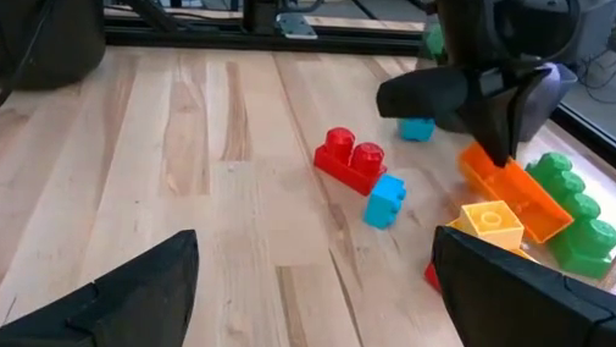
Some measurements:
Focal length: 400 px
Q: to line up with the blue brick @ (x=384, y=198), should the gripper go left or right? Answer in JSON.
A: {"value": "right"}
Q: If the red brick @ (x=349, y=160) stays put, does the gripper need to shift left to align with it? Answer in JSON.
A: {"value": false}
